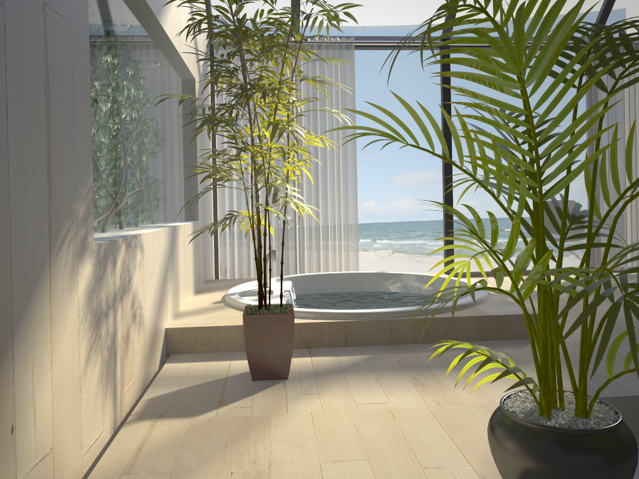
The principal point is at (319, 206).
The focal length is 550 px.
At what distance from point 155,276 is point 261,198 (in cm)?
236

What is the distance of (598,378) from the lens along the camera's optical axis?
6.93 ft

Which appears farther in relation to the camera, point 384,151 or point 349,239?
point 384,151

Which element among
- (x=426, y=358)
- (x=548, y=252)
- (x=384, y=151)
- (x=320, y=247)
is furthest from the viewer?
(x=384, y=151)

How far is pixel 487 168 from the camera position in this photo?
1.15m

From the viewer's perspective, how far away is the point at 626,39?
1238 mm

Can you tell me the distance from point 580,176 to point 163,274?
1421cm

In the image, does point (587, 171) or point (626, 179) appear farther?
point (626, 179)

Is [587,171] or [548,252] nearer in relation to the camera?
[548,252]

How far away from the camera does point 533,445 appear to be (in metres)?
1.11

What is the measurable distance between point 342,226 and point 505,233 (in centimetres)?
1129

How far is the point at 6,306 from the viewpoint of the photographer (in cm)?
106

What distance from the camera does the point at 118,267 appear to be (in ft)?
5.98

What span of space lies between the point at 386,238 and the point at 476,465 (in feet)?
45.6

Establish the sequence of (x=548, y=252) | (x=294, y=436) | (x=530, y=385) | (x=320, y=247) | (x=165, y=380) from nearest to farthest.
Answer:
(x=548, y=252)
(x=294, y=436)
(x=530, y=385)
(x=165, y=380)
(x=320, y=247)

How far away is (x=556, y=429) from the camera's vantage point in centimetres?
110

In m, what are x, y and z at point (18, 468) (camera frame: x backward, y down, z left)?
(-1.10, 0.52, 0.60)

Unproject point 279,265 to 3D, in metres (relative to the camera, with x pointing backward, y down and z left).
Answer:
(-4.66, 0.50, 0.33)

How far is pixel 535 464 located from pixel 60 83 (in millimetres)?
1364

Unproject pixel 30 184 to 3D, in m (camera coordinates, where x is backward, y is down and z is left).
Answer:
(-1.18, -0.05, 0.62)

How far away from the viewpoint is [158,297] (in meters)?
2.45

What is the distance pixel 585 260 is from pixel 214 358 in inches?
68.9

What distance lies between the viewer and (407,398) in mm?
1943
